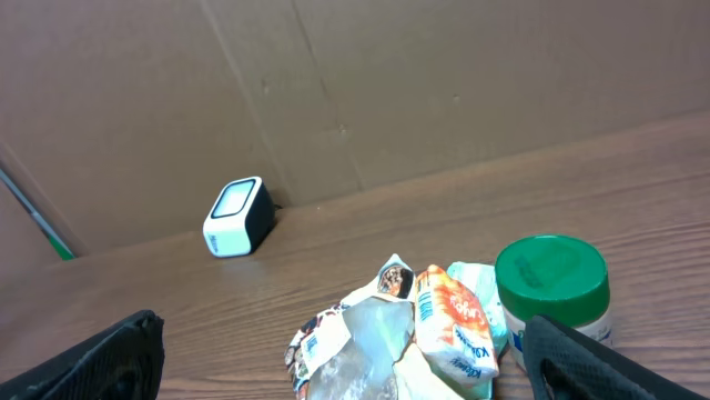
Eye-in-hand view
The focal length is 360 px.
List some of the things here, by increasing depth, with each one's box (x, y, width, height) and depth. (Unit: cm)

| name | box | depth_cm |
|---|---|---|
| jar with green lid | [495, 236, 117, 133] | 21.9 |
| orange and white packet | [415, 266, 84, 122] | 24.5 |
| crumpled plastic snack wrapper | [307, 296, 107, 104] | 28.2 |
| crumpled plastic snack wrapper | [285, 254, 130, 146] | 32.1 |
| white and black cube device | [203, 177, 72, 81] | 58.0 |

